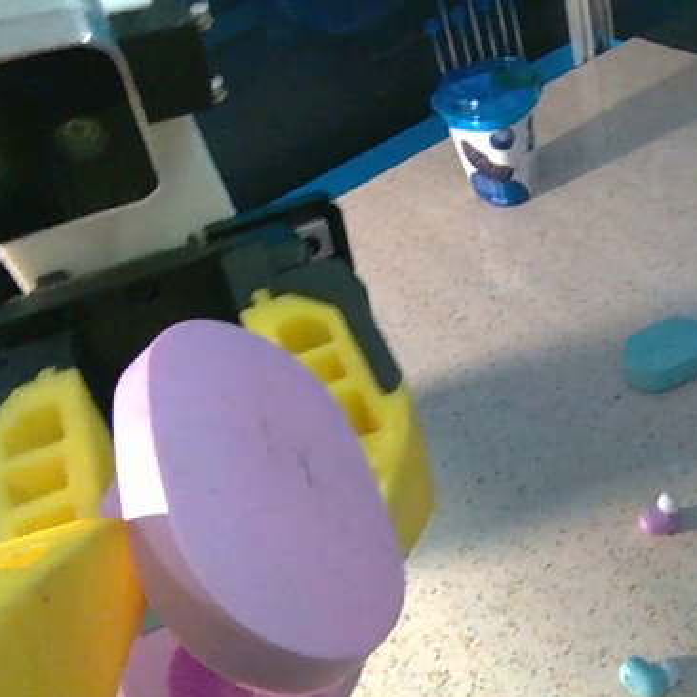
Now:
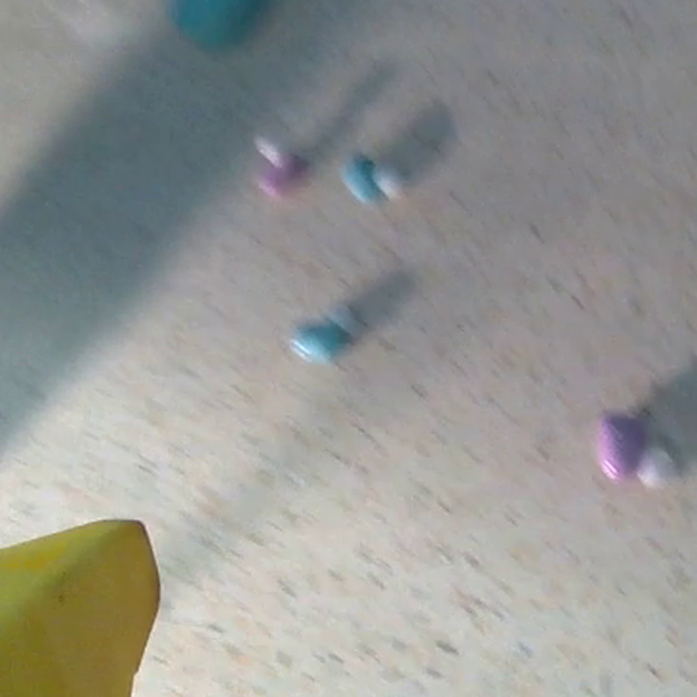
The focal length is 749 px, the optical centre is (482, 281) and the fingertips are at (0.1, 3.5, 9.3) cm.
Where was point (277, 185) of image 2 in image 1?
[652, 526]
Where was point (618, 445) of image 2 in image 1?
out of view
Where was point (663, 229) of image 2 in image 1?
out of view
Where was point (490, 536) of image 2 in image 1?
out of view
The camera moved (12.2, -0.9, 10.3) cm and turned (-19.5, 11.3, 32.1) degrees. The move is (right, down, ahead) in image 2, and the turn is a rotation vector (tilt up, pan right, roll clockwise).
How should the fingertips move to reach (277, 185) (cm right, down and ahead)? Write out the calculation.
Match in image 1: (652, 526)
Lens distortion: small
With the camera's turn undone = (652, 526) rotated by (19.5, -11.3, -32.1) degrees = (534, 192)
Disparity in x = 534 - 277 = 257 px
Pixels from centre = 534 - 482 = 52 px
Depth = (focal length * move right - pixels from centre * move ahead) / disparity = (749 * 12.2 - 52 * 10.3) / 257 = (9137.8 - 535.6) / 257 = 8602.2 / 257 = 33.5 cm
Right of the camera = (x - centre x) * depth / focal length = (277 - 482) * 33.5 / 749 = -9.2 cm
Down from the camera = (y - centre y) * depth / focal length = (185 - 281) * 33.5 / 749 = -4.3 cm
Offset = (right, down, depth) - fingertips = (-9.2, -4.3, 33.5) - (0.1, 3.5, 9.3) = (-9.3, -7.8, 24.2) cm
Between the fingers? no
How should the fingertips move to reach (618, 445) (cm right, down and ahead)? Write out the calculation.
Match in image 1: out of view, so can't triangulate
Estimated depth: about 23.5 cm
Right of the camera = (x - centre x) * depth / focal length = (618 - 482) * 23.5 / 749 = 4.3 cm
Down from the camera = (y - centre y) * depth / focal length = (445 - 281) * 23.5 / 749 = 5.1 cm
Offset = (right, down, depth) - fingertips = (4.3, 5.1, 23.5) - (0.1, 3.5, 9.3) = (4.2, 1.6, 14.2) cm
Between the fingers? no
